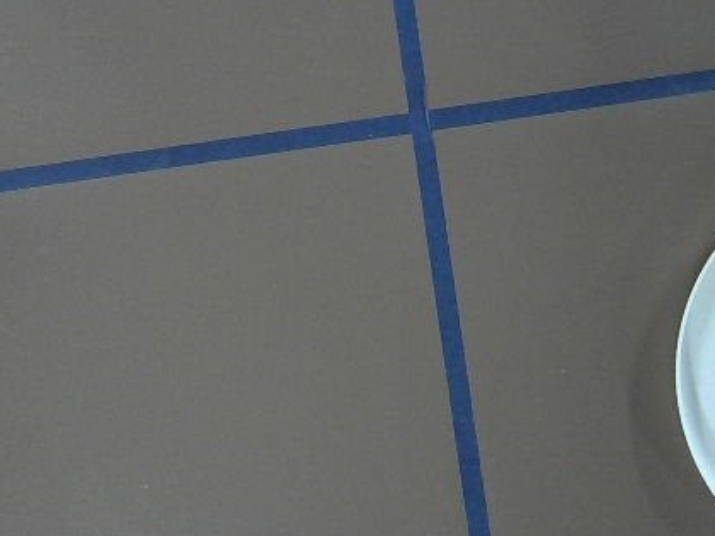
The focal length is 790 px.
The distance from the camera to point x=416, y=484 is 37.8 cm.
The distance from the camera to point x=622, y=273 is 37.3 cm.
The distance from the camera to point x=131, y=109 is 37.3 cm.
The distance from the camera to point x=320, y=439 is 37.8 cm.
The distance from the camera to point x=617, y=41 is 36.8 cm.
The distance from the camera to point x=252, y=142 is 37.3 cm.
